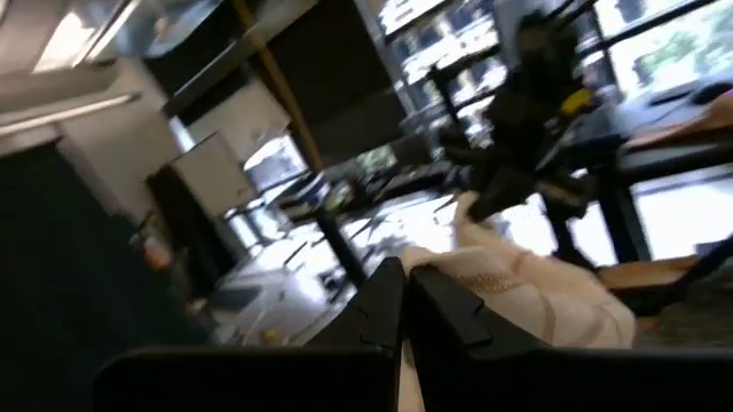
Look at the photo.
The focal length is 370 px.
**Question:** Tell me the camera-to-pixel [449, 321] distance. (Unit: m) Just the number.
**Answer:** 0.07

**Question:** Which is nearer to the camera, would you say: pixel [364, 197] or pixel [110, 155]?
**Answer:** pixel [364, 197]

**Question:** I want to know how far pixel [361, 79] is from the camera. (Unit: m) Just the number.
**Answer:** 3.17

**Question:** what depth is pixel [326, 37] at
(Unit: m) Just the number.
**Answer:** 3.10

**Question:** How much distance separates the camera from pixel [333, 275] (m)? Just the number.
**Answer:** 3.39

